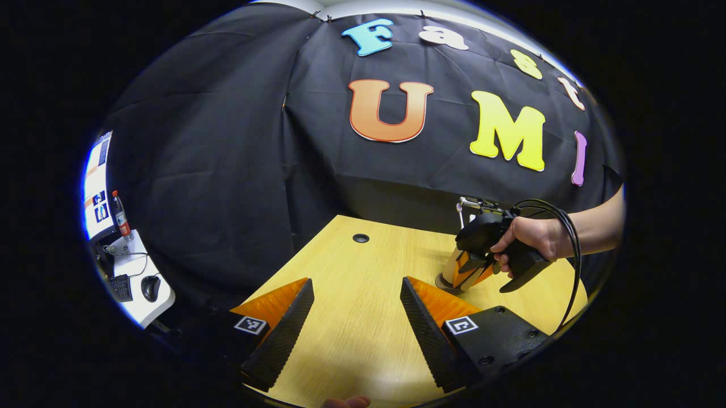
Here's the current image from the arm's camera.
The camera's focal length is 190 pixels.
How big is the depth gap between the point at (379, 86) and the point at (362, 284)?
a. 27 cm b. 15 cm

b

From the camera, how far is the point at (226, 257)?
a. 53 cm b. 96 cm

a

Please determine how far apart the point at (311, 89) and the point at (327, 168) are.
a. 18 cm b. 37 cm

b

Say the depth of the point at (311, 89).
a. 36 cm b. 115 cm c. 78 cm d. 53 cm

d

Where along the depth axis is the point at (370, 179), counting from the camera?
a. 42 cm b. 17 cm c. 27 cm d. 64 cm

d

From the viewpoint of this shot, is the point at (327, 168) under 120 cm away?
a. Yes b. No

a

